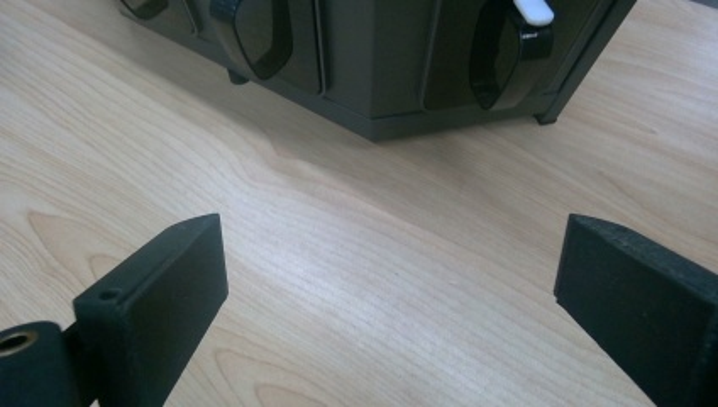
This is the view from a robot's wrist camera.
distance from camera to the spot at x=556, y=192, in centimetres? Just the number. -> 22.4
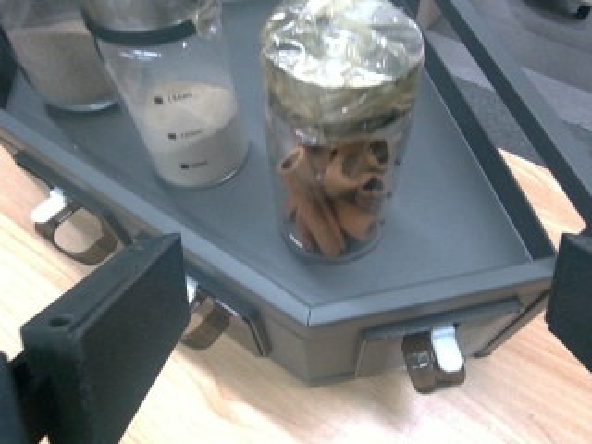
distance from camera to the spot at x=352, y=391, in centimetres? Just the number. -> 26.7
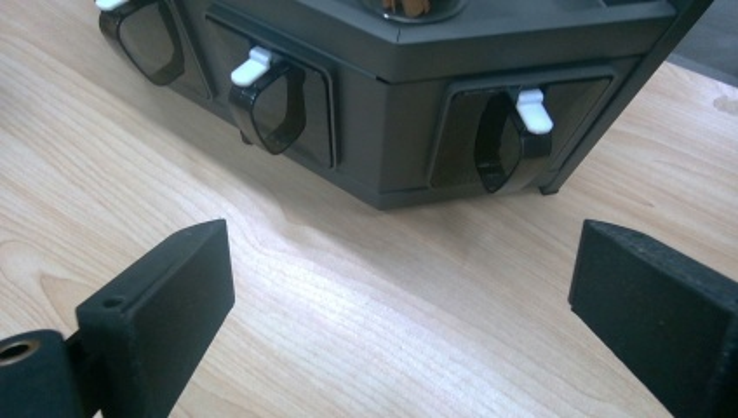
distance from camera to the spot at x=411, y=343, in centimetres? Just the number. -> 21.0
